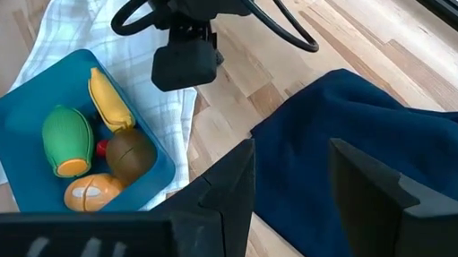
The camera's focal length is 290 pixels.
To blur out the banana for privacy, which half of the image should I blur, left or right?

left

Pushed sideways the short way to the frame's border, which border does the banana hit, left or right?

left

